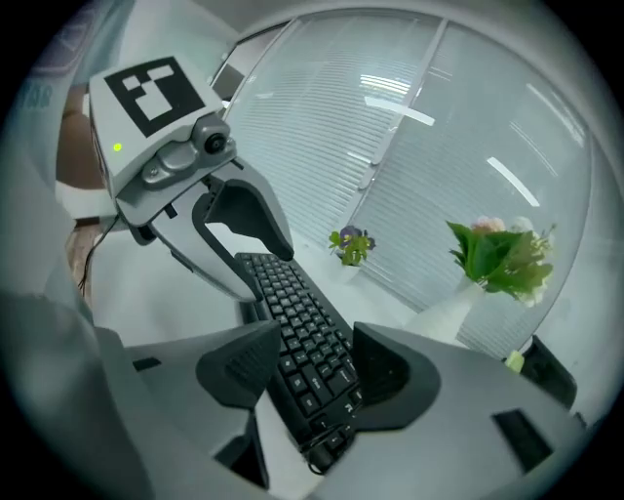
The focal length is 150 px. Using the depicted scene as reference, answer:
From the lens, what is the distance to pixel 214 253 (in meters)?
0.09

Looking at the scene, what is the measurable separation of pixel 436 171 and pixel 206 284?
700mm

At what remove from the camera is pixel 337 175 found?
0.53m

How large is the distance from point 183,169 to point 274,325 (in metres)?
0.12

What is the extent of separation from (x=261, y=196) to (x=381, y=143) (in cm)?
53.8

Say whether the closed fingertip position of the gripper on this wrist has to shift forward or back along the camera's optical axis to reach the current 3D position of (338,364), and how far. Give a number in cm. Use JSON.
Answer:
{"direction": "forward", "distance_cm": 5.2}

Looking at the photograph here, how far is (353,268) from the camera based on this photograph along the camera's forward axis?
1.240 feet

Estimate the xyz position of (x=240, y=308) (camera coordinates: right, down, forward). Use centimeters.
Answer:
(-11.3, 9.3, 20.6)

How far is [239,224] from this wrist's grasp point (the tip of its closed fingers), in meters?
0.12

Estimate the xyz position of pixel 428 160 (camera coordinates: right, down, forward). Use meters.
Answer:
(0.397, -0.302, 0.386)

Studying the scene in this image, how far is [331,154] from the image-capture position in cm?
52.6

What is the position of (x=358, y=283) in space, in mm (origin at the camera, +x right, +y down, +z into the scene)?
(146, 115, 458)

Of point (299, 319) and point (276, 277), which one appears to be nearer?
point (299, 319)

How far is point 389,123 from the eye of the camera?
16.12 inches

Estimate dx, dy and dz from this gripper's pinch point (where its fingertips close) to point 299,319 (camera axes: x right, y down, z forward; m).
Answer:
(-0.013, 0.054, 0.100)

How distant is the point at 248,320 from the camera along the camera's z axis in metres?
0.18

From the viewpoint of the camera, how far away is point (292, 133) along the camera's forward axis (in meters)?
0.58

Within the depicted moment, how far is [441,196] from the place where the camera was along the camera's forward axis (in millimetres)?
391

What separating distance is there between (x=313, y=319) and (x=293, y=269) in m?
0.12

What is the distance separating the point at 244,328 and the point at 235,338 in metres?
0.02

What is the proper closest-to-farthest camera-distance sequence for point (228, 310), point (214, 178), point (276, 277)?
point (214, 178)
point (228, 310)
point (276, 277)

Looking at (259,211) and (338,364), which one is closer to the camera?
(259,211)

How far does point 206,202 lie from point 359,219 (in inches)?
19.76

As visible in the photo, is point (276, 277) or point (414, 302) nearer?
point (276, 277)

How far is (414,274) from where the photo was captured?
46.9 centimetres

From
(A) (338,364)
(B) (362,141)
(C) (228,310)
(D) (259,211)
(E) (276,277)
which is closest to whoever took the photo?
(D) (259,211)

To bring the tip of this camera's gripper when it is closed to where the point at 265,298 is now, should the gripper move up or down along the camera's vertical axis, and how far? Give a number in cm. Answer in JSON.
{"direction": "down", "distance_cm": 2.5}
